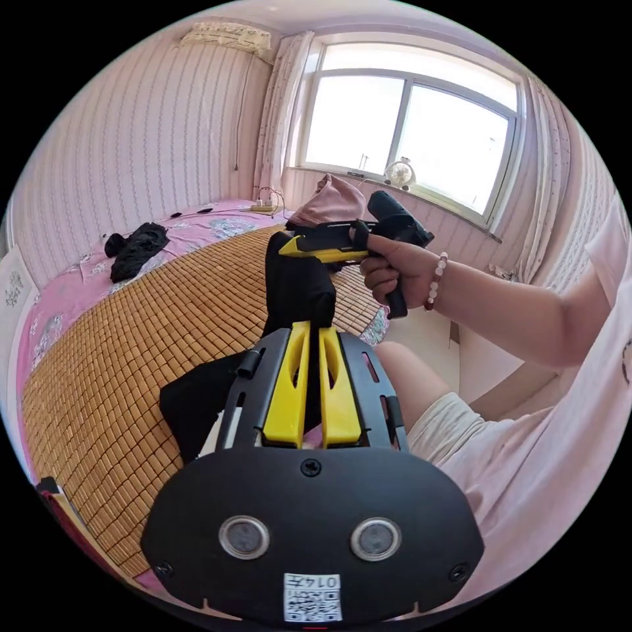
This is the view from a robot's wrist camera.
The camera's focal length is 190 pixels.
**Question:** Can you measure the point at (318,158) to the point at (430,443), in m?
**Answer:** Approximately 2.375 m.

**Question:** how far away is the point at (153,280) from the camera in this shot
(Unit: m)
**Answer:** Around 0.537 m.

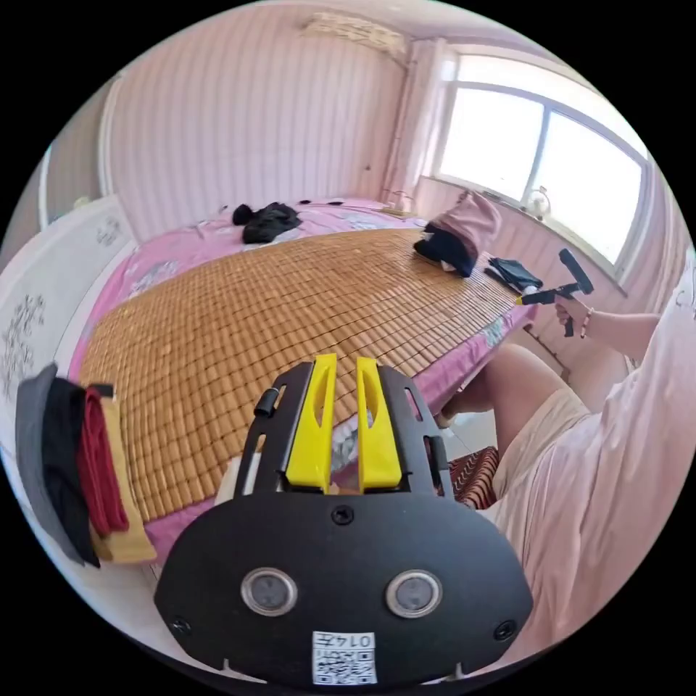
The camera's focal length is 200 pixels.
**Question:** Can you measure the point at (438,378) to the point at (254,196), in m?
**Answer:** Approximately 1.996 m.

**Question:** how far away is the point at (438,378) from the camera in this shot
(Unit: m)
**Answer:** Around 0.420 m.

